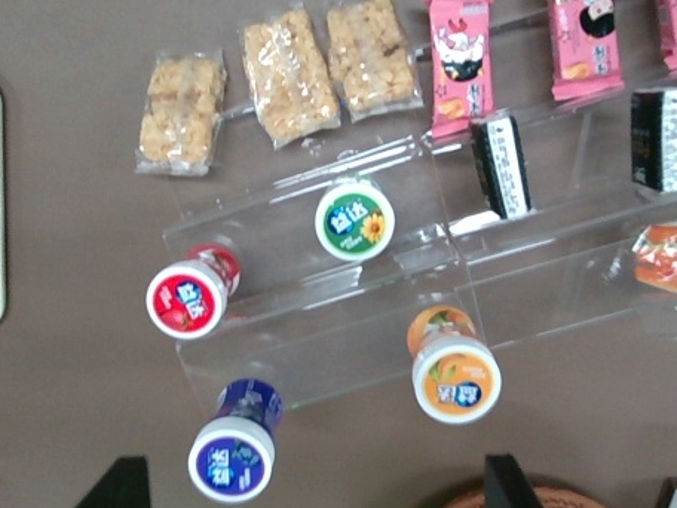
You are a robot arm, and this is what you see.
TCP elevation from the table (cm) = 42
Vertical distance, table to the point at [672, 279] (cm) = 18
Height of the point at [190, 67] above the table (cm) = 2
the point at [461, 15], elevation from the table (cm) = 7
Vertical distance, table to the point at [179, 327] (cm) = 17
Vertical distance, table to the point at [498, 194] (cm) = 14
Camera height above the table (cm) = 56
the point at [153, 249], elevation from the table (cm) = 0
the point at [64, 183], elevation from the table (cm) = 0
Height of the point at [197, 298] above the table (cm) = 17
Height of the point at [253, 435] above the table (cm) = 23
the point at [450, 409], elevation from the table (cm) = 23
